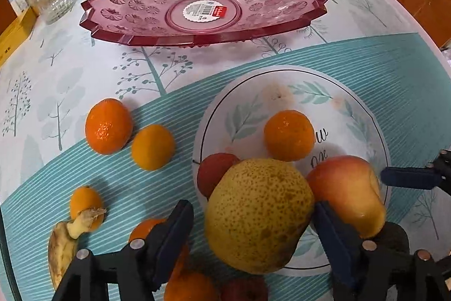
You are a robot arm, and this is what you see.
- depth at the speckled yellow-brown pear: 0.091 m.
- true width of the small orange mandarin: 0.039 m.
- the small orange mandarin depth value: 0.143 m.
